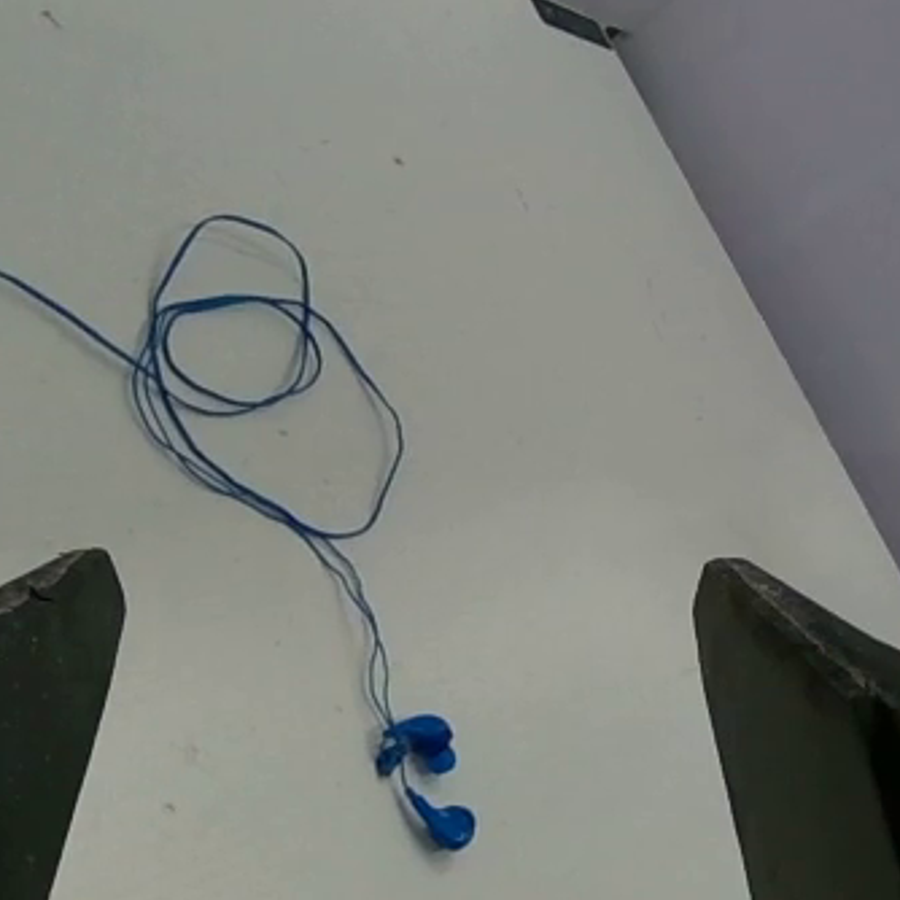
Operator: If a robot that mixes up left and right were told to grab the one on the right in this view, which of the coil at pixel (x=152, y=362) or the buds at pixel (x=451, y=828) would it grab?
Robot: the coil
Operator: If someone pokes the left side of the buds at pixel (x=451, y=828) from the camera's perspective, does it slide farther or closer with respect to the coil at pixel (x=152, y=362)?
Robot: farther
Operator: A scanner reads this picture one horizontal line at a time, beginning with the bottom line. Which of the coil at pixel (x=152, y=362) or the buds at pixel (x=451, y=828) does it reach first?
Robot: the buds
